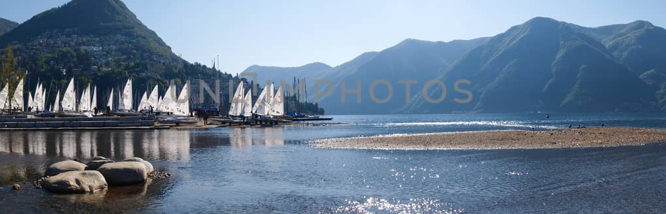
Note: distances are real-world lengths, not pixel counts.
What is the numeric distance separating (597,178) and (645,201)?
697 centimetres

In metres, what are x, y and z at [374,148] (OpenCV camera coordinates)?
(4.15, 4.15, 50.56)

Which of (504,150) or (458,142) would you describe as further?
(458,142)

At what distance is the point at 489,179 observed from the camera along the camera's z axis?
2814 cm

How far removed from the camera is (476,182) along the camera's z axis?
27.1 metres

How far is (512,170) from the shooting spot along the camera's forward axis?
105 feet

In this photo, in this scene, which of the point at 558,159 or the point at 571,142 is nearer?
the point at 558,159

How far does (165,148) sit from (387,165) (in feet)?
85.4

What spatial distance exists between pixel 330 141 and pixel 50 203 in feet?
141

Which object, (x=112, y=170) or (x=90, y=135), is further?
(x=90, y=135)

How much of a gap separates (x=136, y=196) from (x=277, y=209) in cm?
672

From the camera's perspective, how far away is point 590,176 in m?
29.2

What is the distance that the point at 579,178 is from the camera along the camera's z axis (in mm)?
28460

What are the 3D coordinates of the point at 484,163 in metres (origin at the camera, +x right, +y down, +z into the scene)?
(10.70, 4.01, 35.51)

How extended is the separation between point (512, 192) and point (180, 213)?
15399 millimetres

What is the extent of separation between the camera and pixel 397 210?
2015 cm

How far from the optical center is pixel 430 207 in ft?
68.1

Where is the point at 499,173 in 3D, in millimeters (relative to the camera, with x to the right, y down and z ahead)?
(10119, 4043, 30586)

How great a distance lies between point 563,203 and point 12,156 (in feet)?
129

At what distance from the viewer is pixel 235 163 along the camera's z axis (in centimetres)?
3649

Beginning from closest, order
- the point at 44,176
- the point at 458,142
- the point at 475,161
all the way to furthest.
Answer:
the point at 44,176 → the point at 475,161 → the point at 458,142

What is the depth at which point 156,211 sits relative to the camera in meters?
19.2

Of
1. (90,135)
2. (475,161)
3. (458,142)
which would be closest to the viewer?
(475,161)
